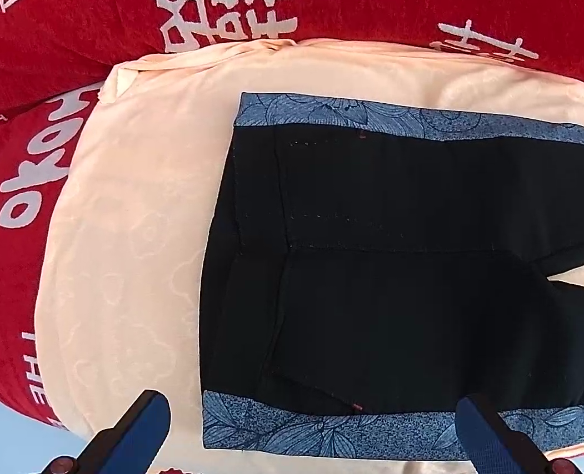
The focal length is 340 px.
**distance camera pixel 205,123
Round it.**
15in

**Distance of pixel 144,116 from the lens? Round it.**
16in

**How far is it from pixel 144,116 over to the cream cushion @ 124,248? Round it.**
7in

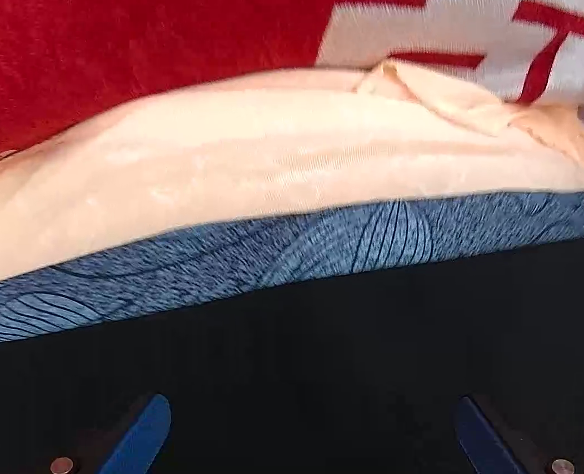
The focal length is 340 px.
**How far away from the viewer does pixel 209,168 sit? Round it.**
8in

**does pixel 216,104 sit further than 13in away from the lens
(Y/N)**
N

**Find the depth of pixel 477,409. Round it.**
3in

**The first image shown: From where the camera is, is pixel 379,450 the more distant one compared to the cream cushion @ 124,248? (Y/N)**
N

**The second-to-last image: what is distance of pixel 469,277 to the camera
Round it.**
11in

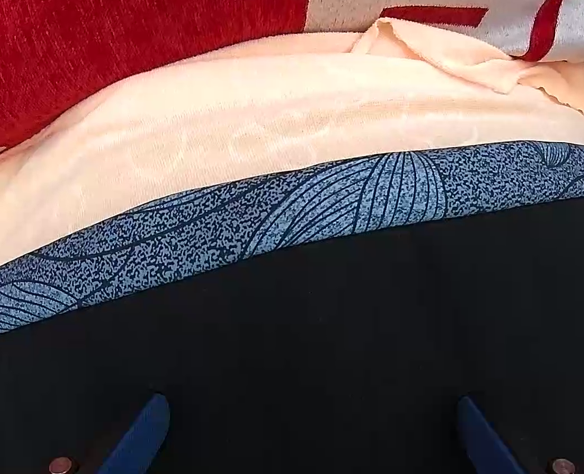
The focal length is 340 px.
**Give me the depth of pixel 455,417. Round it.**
4in

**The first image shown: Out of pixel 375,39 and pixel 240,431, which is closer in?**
pixel 240,431

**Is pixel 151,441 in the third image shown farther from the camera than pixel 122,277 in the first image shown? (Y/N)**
N

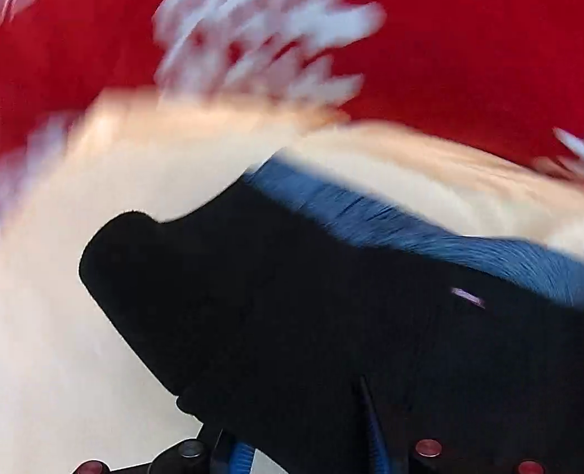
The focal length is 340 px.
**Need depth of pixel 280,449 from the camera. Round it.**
3in

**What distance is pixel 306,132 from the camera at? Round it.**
11in

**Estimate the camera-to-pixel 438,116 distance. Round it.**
10in

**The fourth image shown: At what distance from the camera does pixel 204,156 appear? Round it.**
11in

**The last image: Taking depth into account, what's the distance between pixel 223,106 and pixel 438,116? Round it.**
7in

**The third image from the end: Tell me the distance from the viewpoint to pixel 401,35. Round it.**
8in

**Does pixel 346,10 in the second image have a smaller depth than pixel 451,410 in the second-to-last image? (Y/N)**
N

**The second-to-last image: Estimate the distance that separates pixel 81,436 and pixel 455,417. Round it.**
6in

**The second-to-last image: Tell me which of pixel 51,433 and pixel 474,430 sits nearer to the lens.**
pixel 474,430

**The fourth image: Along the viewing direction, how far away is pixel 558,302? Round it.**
6in

